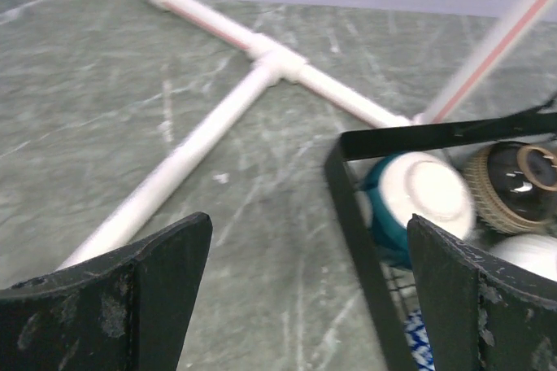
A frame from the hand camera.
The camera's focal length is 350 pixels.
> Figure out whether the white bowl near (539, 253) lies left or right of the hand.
For the white bowl near (539, 253), it's right.
